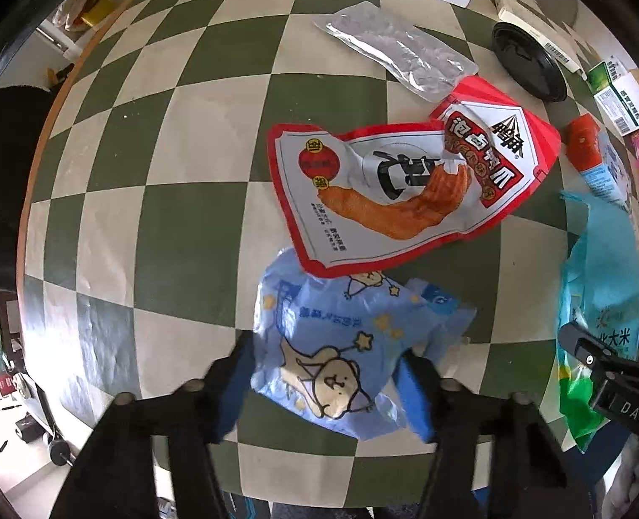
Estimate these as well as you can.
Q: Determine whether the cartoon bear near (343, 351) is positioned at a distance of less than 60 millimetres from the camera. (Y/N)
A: N
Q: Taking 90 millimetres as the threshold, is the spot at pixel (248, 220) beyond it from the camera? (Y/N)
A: Y
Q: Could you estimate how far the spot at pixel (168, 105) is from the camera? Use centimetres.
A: 16.4
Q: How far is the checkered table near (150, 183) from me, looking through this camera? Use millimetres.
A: 163
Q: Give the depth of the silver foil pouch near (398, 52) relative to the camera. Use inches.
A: 6.1
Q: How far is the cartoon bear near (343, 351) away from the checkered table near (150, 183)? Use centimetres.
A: 18.3
